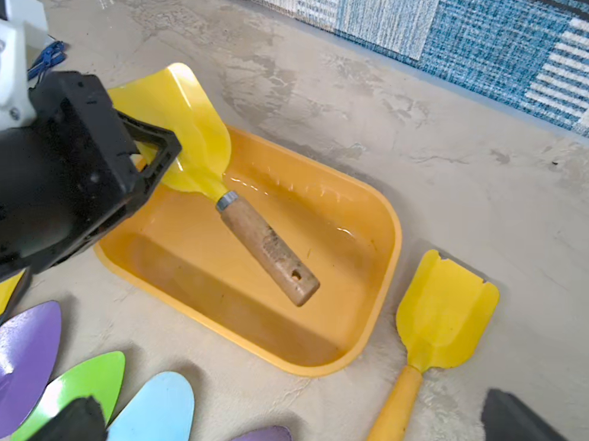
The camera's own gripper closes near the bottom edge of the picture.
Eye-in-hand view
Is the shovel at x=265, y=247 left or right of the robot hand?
left
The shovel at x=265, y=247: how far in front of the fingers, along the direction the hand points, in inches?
6.8
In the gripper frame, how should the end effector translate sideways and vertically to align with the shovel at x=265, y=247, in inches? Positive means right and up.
(-0.8, -2.7)
